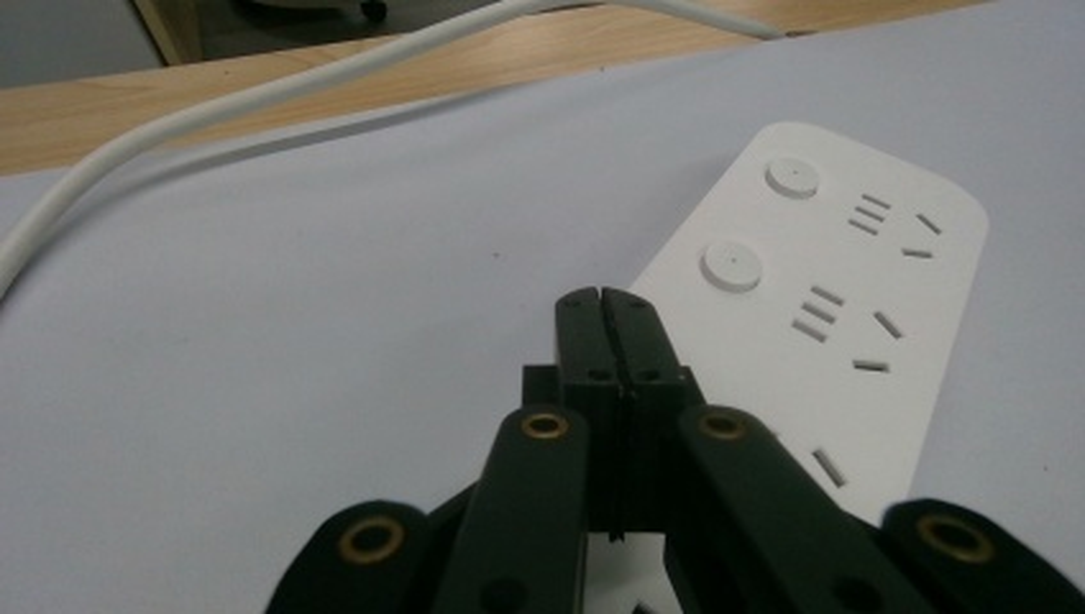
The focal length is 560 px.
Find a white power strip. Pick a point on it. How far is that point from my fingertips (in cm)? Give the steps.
Where the fingertips would meet: pixel (590, 344), depth ≈ 11.4 cm
White power strip: pixel (804, 282), depth ≈ 13.2 cm
Forward = object depth - fingertip depth = 13.2 - 11.4 = 1.8 cm
Right of the fingertips ≈ 5.3 cm
Down from the fingertips ≈ -1.3 cm
Straight-line distance = sqrt(forward^2 + right^2 + down^2) = sqrt(1.8^2 + 5.3^2 + (-1.3)^2) = 5.7 cm
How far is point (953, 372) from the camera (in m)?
0.158
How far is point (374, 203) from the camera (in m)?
0.185
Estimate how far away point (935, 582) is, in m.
0.052
